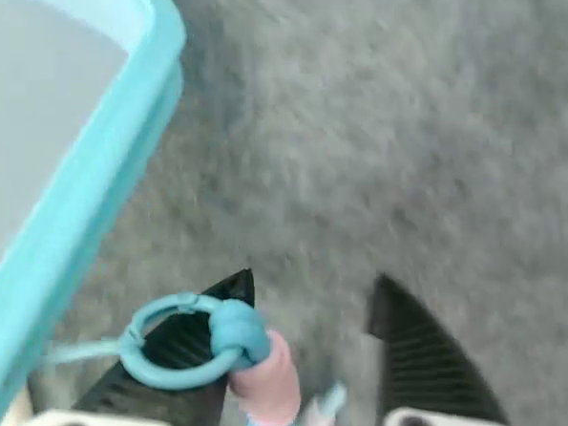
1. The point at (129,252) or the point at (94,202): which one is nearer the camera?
The point at (94,202).
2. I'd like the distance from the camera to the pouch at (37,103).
About 14.4 centimeters.
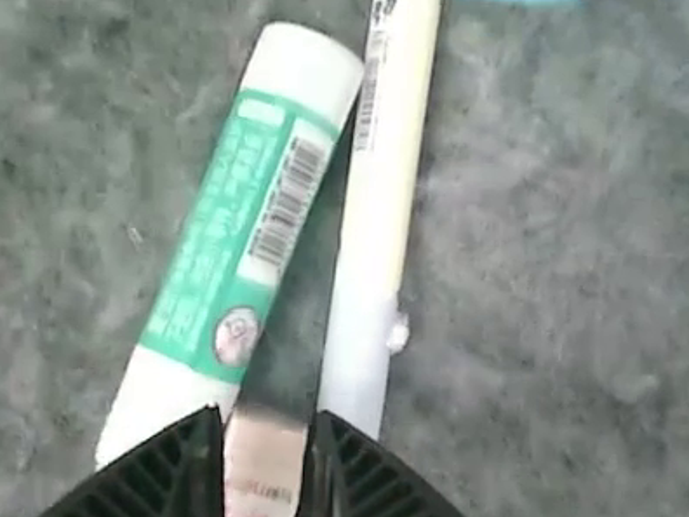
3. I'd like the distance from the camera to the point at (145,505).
About 10.2 centimeters.
